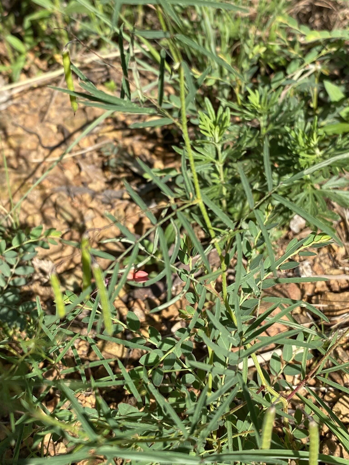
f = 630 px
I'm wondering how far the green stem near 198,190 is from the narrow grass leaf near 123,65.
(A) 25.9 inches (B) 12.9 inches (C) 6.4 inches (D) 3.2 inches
D
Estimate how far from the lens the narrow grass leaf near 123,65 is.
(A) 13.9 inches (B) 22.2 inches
A
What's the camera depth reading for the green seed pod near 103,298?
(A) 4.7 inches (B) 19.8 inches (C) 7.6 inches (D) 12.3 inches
D
